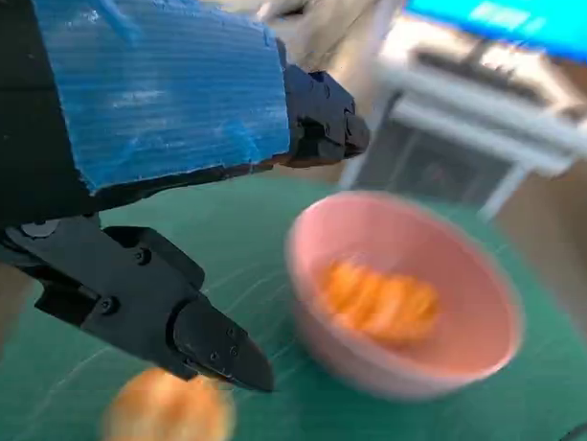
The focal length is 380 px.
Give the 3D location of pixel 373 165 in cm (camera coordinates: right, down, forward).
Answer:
(29.7, -20.3, 139.1)

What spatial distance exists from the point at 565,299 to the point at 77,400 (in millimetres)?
2105

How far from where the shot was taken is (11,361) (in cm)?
25.9

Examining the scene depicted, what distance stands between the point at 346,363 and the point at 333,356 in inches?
0.40

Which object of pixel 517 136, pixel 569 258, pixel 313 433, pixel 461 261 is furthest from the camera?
pixel 569 258

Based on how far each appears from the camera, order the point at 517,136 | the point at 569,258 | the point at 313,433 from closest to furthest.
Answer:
the point at 313,433 < the point at 517,136 < the point at 569,258

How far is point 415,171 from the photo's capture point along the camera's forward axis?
4.442 ft

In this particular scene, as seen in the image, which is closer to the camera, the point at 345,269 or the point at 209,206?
the point at 345,269

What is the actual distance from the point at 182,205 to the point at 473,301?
320 millimetres

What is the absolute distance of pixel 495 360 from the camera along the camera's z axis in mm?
262

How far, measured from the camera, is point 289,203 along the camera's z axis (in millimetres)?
497

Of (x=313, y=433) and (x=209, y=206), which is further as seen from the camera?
(x=209, y=206)

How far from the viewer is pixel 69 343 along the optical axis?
27.9 centimetres

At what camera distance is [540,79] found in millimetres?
1296

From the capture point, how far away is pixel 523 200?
2.385 meters

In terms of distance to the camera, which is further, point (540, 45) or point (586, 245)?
point (586, 245)

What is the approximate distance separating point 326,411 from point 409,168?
1.179 m

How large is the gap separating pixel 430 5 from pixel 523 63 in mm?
589

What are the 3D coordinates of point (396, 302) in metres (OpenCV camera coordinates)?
(0.090, 0.071, 0.326)

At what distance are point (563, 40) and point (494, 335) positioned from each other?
110.8cm

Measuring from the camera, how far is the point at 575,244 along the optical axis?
213.1 cm

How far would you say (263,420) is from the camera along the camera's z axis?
0.275 m

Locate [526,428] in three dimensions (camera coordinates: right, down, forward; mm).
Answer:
(206, 184, 328)
